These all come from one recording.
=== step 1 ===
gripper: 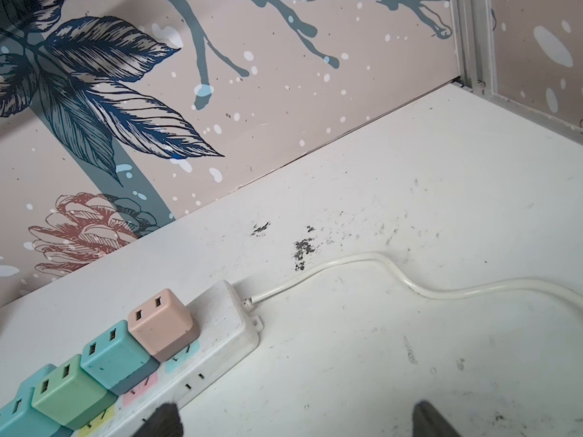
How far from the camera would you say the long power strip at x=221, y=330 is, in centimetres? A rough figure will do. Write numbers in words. Twenty-eight centimetres.
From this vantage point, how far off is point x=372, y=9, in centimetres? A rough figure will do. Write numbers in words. Forty-eight centimetres.
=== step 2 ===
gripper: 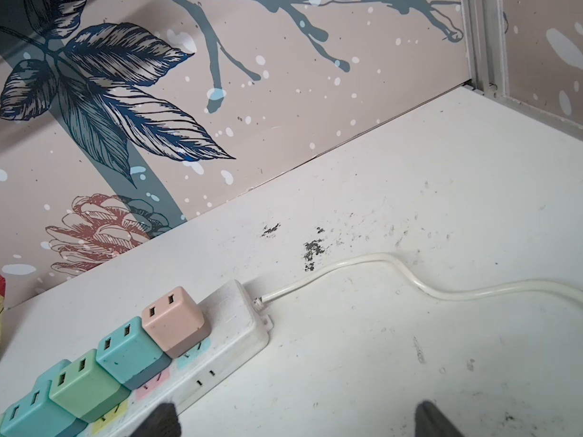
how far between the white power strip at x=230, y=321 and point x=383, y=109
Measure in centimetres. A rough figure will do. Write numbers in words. Forty-three centimetres.
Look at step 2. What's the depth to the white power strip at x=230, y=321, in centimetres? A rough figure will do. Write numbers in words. Twenty-nine centimetres.
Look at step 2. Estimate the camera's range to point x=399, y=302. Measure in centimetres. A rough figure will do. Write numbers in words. Twenty-six centimetres.
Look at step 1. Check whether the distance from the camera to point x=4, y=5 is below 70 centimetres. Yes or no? Yes.
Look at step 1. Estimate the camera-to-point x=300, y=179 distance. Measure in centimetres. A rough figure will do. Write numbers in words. Forty-eight centimetres.
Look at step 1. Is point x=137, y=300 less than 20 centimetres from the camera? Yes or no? No.
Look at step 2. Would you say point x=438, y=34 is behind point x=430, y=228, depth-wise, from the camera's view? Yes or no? Yes.
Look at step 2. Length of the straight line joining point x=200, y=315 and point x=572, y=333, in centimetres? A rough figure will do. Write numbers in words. Twenty-seven centimetres.
